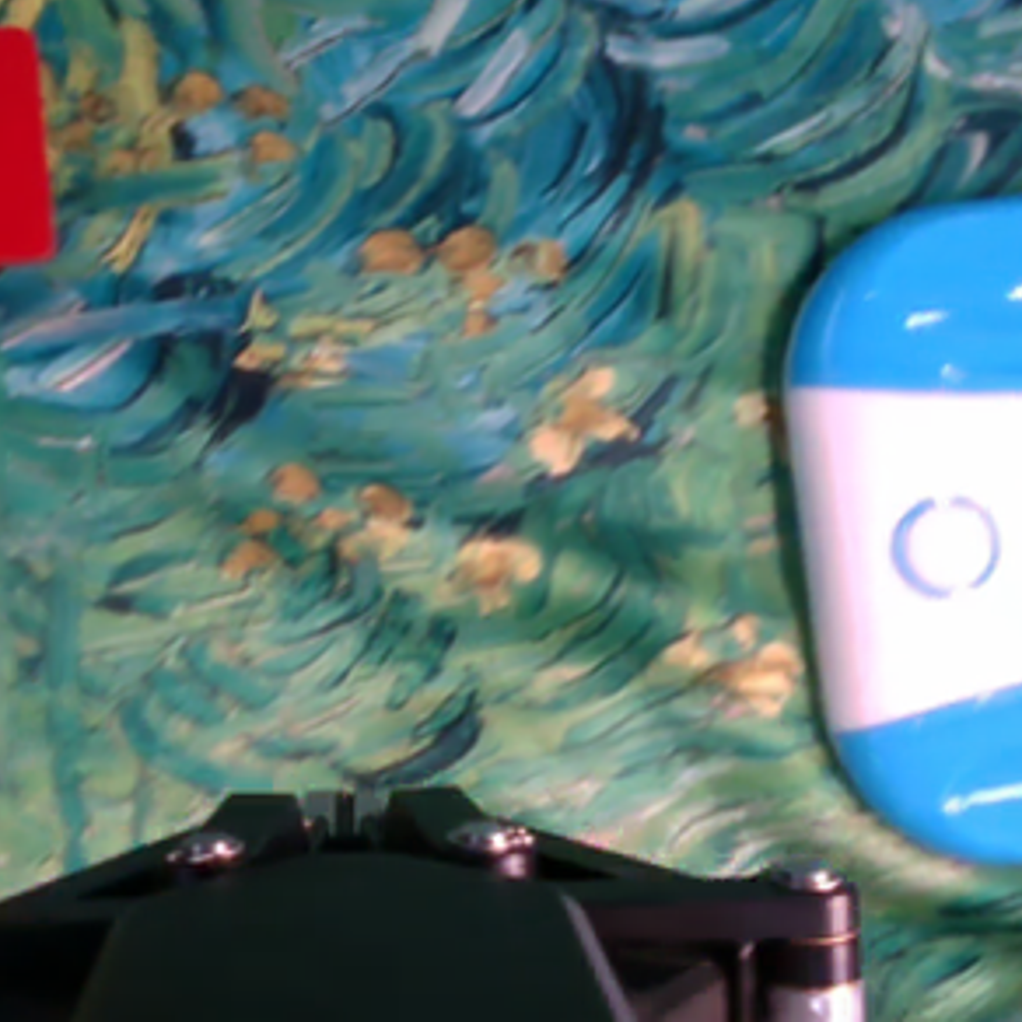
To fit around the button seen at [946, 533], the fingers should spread 2.6 centimetres.
